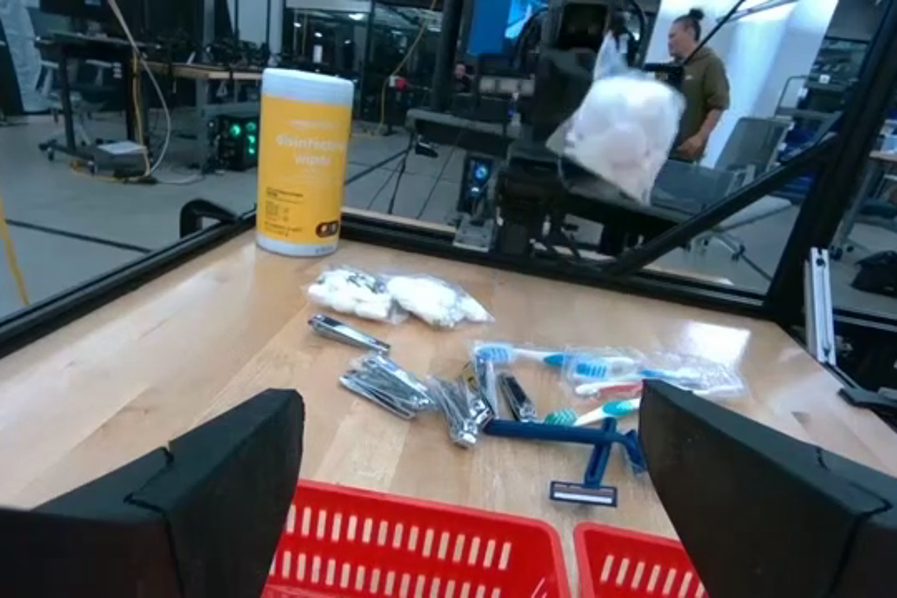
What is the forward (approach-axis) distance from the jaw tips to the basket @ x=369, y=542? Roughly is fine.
About 10 centimetres
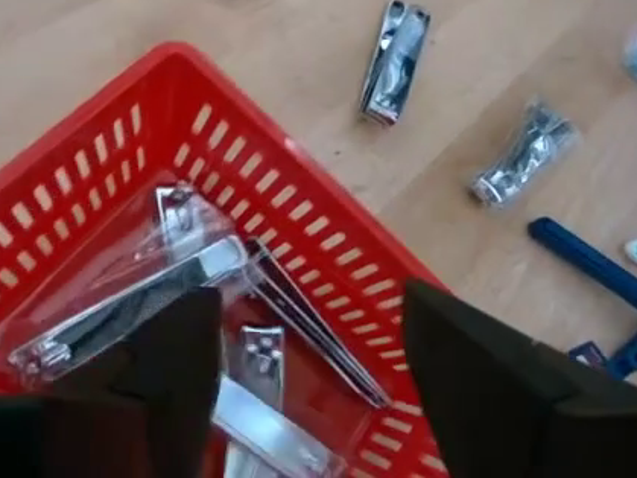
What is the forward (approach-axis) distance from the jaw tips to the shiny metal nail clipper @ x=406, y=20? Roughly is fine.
About 16 centimetres
